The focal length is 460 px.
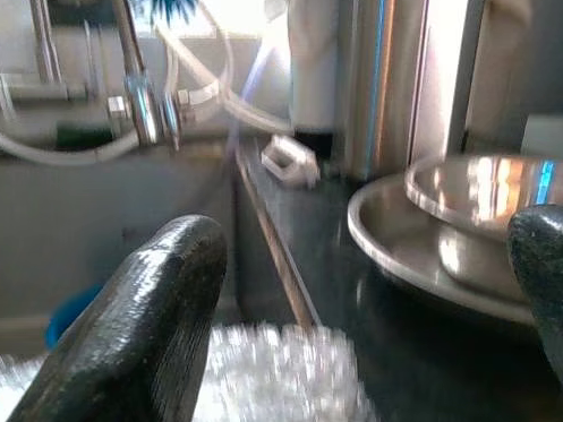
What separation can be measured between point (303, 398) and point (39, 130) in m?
0.503

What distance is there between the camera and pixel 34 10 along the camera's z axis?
1.605ft

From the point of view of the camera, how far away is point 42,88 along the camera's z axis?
499mm

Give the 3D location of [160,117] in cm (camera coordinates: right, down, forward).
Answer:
(-10.1, -7.9, 37.7)

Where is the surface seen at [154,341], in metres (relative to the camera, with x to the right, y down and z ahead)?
(-0.017, 0.018, 0.061)

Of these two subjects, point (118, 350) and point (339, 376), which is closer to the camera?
point (118, 350)

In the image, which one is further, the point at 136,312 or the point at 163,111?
the point at 163,111

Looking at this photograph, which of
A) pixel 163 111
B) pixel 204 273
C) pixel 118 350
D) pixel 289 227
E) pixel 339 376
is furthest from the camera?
pixel 163 111

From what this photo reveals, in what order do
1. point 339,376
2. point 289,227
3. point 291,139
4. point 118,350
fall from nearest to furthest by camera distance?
1. point 118,350
2. point 339,376
3. point 289,227
4. point 291,139

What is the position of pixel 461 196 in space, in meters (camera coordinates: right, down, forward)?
(0.115, -0.010, 0.281)

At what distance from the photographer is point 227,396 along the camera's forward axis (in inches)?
5.58

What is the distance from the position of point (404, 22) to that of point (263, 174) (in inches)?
7.13

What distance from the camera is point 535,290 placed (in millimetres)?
90

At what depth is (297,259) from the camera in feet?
0.914

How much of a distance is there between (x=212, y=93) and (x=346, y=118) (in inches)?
4.91

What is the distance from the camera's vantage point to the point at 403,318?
21.6 cm

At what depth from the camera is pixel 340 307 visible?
0.744 feet

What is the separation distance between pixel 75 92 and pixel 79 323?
51.6 centimetres

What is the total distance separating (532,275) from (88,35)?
1.833 feet

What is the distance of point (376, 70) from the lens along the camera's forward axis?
366 millimetres

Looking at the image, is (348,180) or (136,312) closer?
(136,312)

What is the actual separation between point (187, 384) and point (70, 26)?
55.2 cm

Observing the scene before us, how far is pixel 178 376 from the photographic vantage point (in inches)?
2.77
